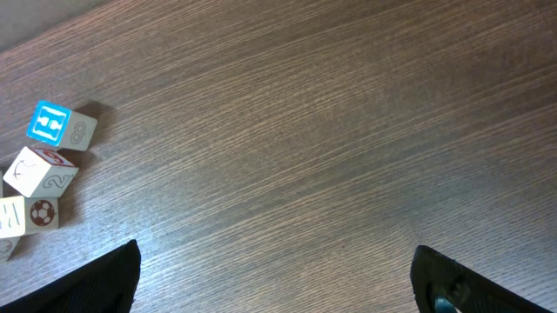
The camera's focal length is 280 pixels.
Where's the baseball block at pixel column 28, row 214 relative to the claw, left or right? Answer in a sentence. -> Compared with the jaws, the baseball block at pixel column 28, row 214 is off to the left.
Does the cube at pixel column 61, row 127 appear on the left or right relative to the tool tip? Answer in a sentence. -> Compared with the jaws, the cube at pixel column 61, row 127 is off to the left.
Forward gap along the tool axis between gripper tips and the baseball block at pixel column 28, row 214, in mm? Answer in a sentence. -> The gripper's remaining advance to be level with the baseball block at pixel column 28, row 214 is 101 millimeters.
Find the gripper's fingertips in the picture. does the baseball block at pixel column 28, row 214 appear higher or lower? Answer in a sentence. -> The baseball block at pixel column 28, row 214 is higher in the picture.
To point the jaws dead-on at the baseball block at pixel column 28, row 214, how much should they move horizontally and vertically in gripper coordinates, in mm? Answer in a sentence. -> In the gripper frame, pointing the fingers straight at the baseball block at pixel column 28, row 214 calls for a shift of 188 millimeters to the left and 57 millimeters down.
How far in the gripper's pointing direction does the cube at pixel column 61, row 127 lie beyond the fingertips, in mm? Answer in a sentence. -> The cube at pixel column 61, row 127 lies ahead of the gripper tips, along the gripper axis, by 133 millimeters.
